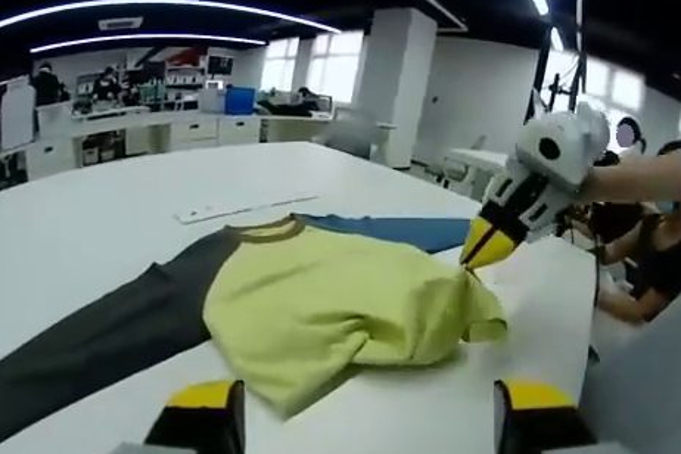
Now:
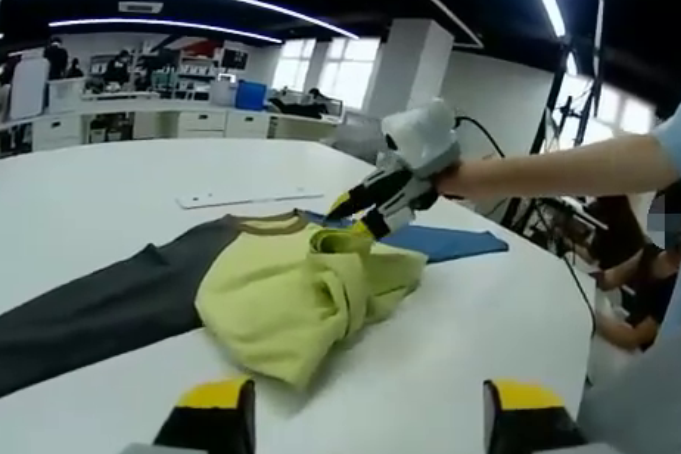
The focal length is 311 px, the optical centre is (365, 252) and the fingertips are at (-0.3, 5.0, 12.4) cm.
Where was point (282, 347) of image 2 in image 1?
[290, 354]
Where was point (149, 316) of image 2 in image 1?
[160, 333]
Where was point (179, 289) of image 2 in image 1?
[186, 305]
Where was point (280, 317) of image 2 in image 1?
[286, 324]
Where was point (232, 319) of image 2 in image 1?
[238, 329]
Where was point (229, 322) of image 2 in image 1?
[236, 332]
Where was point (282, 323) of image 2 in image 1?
[288, 330]
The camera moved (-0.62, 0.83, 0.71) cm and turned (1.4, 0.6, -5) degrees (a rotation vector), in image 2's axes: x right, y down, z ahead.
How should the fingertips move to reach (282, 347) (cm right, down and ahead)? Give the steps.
Match in image 1: (290, 354)
Lens distortion: small
With the camera's turn undone = (290, 354) rotated by (-1.4, -0.6, 5) degrees = (277, 356)
Parallax in y = 356 − 347 = 9 px, too small to triangulate
Depth ≈ 23.0 cm
Right of the camera ≈ -6.5 cm
Down from the camera ≈ 7.5 cm
Offset = (right, down, depth) − fingertips = (-6.5, 7.5, 23.0) − (-0.3, 5.0, 12.4) = (-6.2, 2.5, 10.6) cm
Between the fingers? no
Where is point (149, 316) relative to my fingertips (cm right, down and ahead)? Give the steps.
Match in image 1: (160, 333)
Lens distortion: too large to triangulate
Depth ≈ 22.3 cm
Right of the camera ≈ -19.2 cm
Down from the camera ≈ 5.7 cm
Offset = (right, down, depth) − fingertips = (-19.2, 5.7, 22.3) − (-0.3, 5.0, 12.4) = (-18.9, 0.7, 9.9) cm
Between the fingers? no
